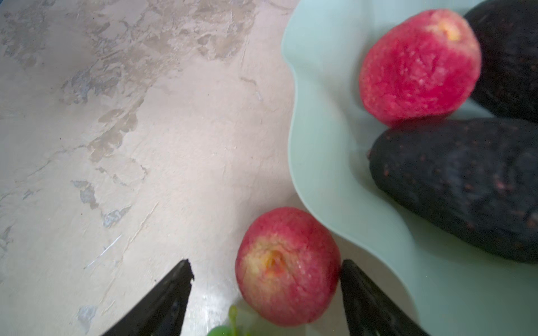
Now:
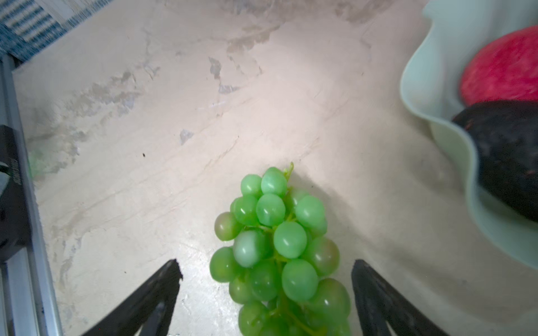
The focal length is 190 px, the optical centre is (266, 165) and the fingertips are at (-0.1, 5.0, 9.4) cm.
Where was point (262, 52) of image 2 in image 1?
[136, 143]
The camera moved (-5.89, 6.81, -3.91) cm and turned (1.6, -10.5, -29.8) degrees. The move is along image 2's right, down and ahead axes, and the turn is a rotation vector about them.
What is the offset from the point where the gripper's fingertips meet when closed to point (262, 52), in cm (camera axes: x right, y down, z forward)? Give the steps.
Match in image 1: (136, 143)
Lens distortion: small
Corrected for the turn = (136, 143) rotated by (-1.6, 10.5, 29.8) degrees = (204, 102)
Shift in x = 204 - 262 = -58 px
Pixels from centre = 204 - 266 = -62 px
Depth = (focal length * move right - pixels from centre * move ahead) / shift = (190 * (-5.89) - (-62) * (-3.91)) / (-58) = (-1119.1 - 242.42) / (-58) = -1361.52 / (-58) = 23.5 cm
Right of the camera ~ -0.5 cm
Down from the camera ~ -13.3 cm
From the fingertips = (right, down, depth) - fingertips = (-0.5, -13.3, 23.5) - (-0.1, 5.0, 9.4) = (-0.4, -18.3, 14.1) cm
Is that point where the fingertips would close? no
